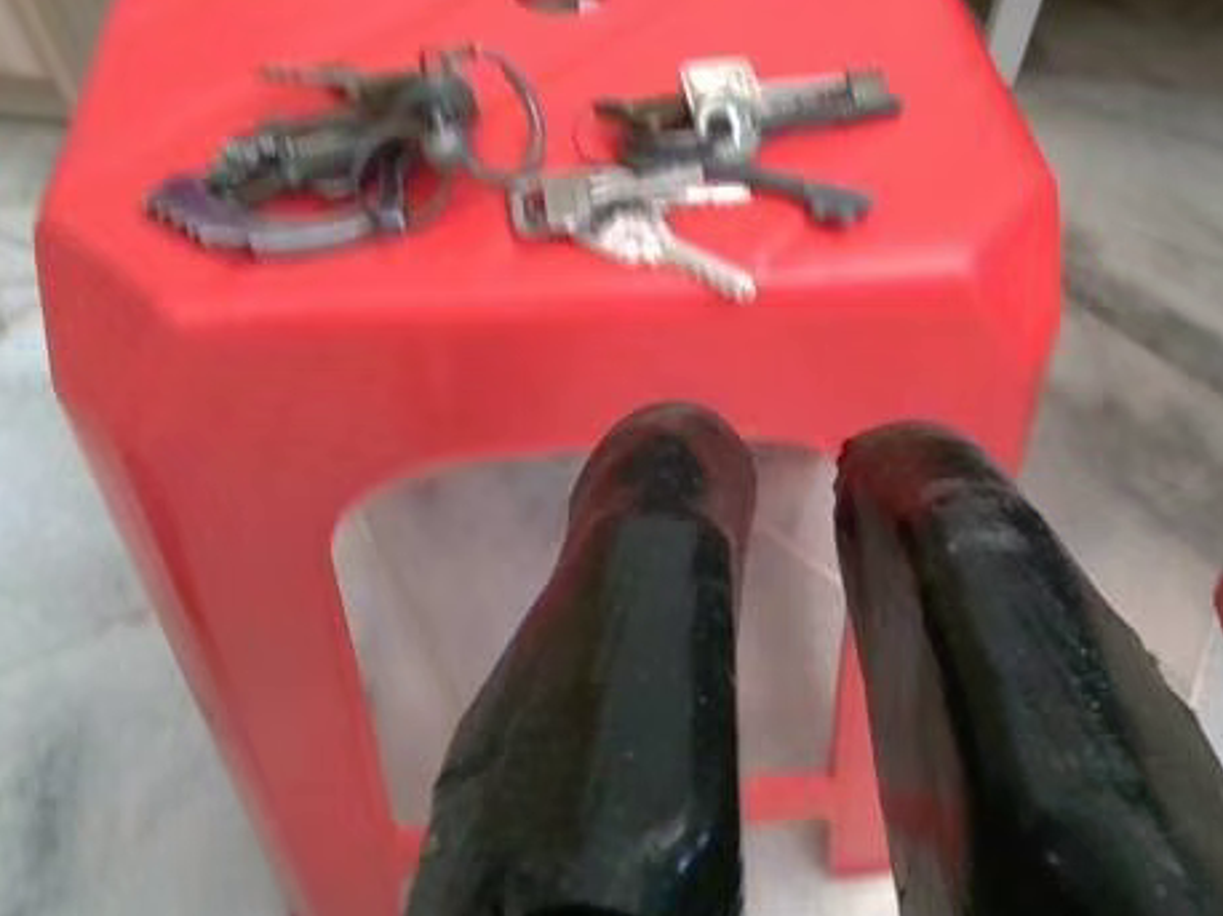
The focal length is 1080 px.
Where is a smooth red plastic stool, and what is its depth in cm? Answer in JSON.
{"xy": [247, 396], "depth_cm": 26.0}
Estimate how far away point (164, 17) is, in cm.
31.0
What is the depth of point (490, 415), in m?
0.28
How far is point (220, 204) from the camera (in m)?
0.26
